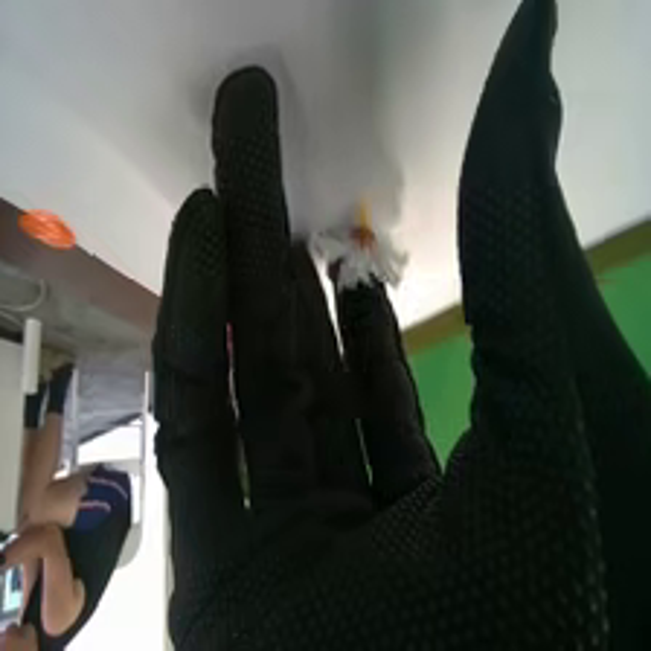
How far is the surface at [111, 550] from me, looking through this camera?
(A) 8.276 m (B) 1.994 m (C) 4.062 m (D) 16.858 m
(B)
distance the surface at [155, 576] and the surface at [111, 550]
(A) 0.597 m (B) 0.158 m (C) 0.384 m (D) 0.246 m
(A)
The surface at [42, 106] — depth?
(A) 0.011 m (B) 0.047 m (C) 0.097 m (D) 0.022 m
(C)
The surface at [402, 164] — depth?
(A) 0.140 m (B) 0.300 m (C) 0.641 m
(A)
